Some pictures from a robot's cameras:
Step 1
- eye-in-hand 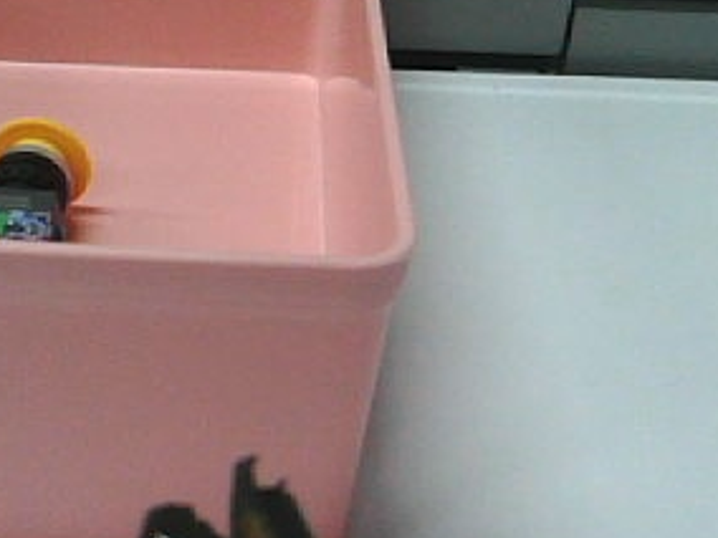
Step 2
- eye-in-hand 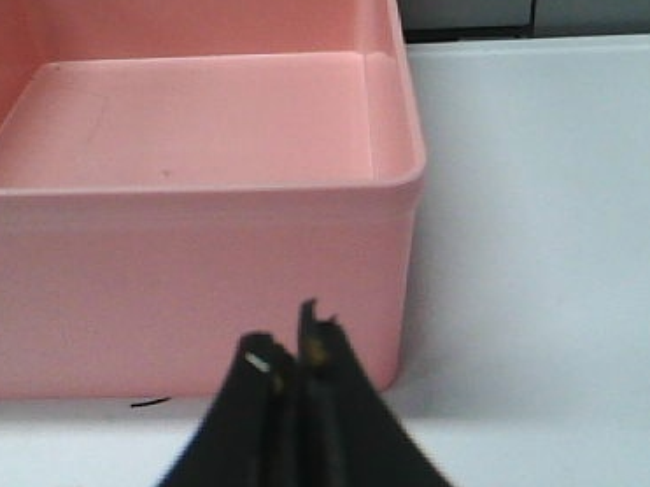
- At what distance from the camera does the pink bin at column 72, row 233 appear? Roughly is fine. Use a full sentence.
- Measured from the camera, the pink bin at column 72, row 233 is 11 in away.
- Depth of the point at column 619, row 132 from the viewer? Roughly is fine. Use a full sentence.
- By my estimate, the point at column 619, row 132 is 19 in from the camera.
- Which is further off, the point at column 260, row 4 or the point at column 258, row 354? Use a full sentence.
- Looking at the point at column 260, row 4 and the point at column 258, row 354, the one further back is the point at column 260, row 4.
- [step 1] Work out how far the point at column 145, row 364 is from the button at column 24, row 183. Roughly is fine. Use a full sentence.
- The point at column 145, row 364 and the button at column 24, row 183 sit about 6 in from each other.
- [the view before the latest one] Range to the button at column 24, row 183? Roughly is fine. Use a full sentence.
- The distance from the camera to the button at column 24, row 183 is 16 in.
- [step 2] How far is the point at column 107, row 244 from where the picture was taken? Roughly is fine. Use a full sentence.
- The depth of the point at column 107, row 244 is 11 in.
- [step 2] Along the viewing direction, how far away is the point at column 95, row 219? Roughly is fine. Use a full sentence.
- From the lens, the point at column 95, row 219 is about 11 in away.
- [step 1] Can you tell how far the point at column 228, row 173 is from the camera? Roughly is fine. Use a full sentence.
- In camera coordinates, the point at column 228, row 173 has a depth of 19 in.
